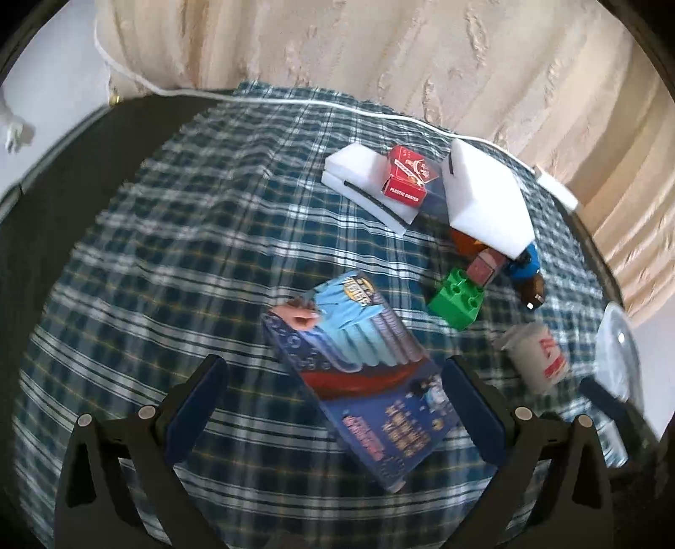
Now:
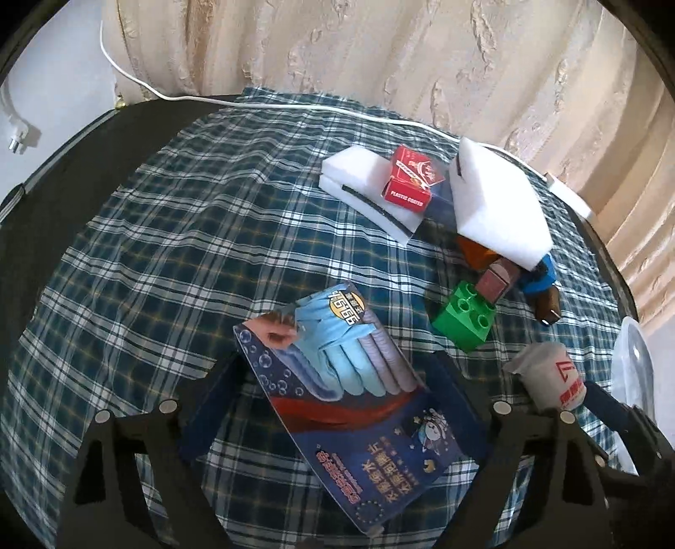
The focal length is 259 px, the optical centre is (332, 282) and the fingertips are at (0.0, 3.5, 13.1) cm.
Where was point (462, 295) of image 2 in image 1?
[454, 280]
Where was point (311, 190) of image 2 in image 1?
[314, 184]
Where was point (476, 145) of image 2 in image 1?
[467, 146]
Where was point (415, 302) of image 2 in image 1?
[412, 286]
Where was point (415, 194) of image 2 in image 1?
[412, 191]
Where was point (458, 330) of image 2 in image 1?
[451, 311]
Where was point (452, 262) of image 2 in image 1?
[444, 250]
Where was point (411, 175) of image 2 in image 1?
[408, 173]
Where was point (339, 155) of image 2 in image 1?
[341, 153]
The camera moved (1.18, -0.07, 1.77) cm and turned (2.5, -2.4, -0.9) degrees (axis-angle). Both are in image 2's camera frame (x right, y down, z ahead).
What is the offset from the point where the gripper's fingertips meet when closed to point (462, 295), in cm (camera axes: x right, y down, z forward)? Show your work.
Match in image 1: (454, 280)
Lens distortion: small
Corrected for the turn = (454, 280) rotated by (-2.5, 2.4, 0.9) degrees = (468, 293)
Parallax in x = 468 − 462 = 6 px, too small to triangulate
Estimated depth ≈ 14.3 cm
Right of the camera ≈ 7.9 cm
Down from the camera ≈ 0.8 cm
From the fingertips = (right, down, depth) − fingertips = (7.9, 0.8, 14.3) − (0.0, 3.5, 13.1) = (7.9, -2.7, 1.2) cm
Between the fingers? no
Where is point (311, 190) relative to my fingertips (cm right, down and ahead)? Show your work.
Match in image 1: (314, 184)
Lens distortion: small
Corrected for the turn = (314, 184) rotated by (-2.5, 2.4, 0.9) degrees = (326, 197)
Parallax in x = 326 − 311 = 15 px
Pixels from centre = 326 − 332 = -6 px
Depth = (focal length × move right − pixels from centre × move ahead) ÷ parallax = (259 × 1.18 − (-6) × 1.77) ÷ 15 = (305.62 − (-10.62)) ÷ 15 = 316.24 ÷ 15 = 21.1 cm
Right of the camera ≈ -1.8 cm
Down from the camera ≈ -7.9 cm
From the fingertips = (right, down, depth) − fingertips = (-1.8, -7.9, 21.1) − (0.0, 3.5, 13.1) = (-1.8, -11.4, 8.0) cm
Between the fingers? no
